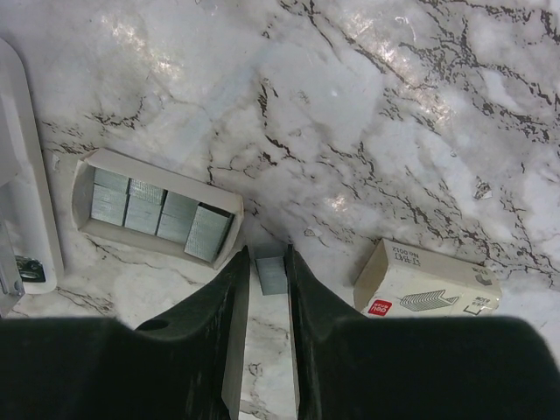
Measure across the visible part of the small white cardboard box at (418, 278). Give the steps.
Actual size ~ 5.9 cm
Opposite edges: (357, 278), (496, 278)
Size in the image = 496 - 357 = 139 px
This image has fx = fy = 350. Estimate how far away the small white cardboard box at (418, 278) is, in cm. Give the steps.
Depth = focal length * actual size / size in the image = 350 * 5.9 / 139 = 14.9 cm
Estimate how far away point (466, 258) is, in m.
0.15
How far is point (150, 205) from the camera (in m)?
0.13
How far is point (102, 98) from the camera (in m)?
0.11
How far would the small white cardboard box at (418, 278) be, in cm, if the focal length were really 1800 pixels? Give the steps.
Depth = focal length * actual size / size in the image = 1800 * 5.9 / 139 = 76.4 cm
